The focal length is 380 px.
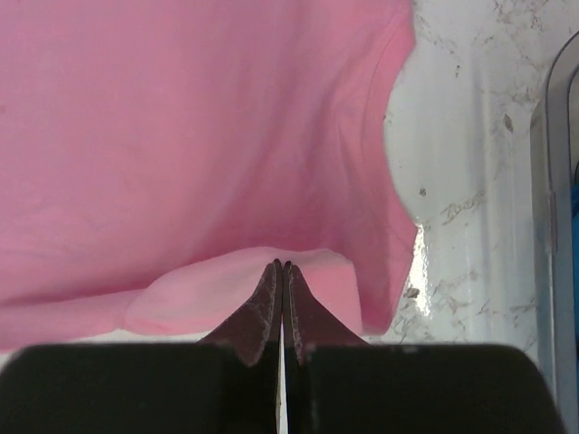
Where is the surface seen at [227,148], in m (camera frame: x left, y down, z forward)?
(0.053, -0.059, 0.331)

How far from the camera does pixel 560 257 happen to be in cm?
21.6

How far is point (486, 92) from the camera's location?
0.291 meters

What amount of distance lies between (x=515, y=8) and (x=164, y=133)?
0.971 feet

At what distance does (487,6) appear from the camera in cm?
28.6

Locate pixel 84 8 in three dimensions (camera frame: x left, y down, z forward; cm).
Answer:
(18.5, -18.8, 34.3)

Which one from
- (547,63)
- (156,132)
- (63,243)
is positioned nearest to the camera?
(547,63)

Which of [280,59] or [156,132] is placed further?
[156,132]

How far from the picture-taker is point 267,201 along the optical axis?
0.328 m

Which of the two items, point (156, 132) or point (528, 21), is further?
point (156, 132)

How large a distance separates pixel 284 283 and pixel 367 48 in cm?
24.7

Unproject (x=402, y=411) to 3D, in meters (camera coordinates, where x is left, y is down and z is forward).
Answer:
(-0.009, 0.016, 0.031)

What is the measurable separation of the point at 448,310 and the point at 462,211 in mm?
81

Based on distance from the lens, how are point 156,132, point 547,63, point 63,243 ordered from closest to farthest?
point 547,63 → point 156,132 → point 63,243

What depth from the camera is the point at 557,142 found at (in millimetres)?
210

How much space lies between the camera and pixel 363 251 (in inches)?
12.50

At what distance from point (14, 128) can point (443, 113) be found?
1.287 feet

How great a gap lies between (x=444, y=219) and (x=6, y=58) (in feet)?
1.396

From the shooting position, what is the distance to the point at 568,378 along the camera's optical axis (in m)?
0.231

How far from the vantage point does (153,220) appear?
1.144 ft

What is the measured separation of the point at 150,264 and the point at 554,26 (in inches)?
14.86

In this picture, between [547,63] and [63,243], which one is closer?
[547,63]

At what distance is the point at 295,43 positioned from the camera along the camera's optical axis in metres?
0.313
